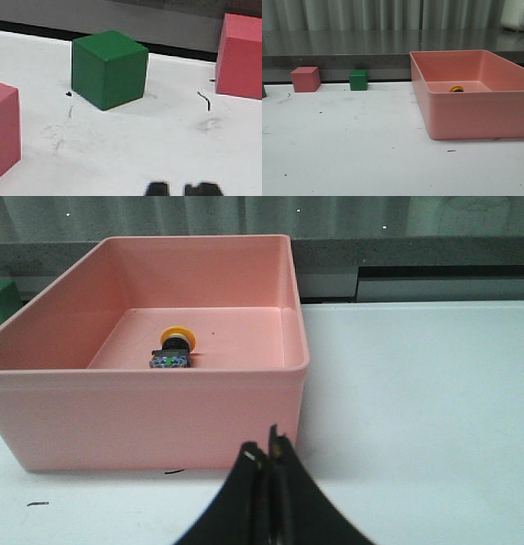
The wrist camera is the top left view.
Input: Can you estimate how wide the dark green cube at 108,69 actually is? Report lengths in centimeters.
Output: roughly 6.4 centimeters
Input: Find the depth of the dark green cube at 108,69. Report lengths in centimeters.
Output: Maybe 44.2 centimeters.
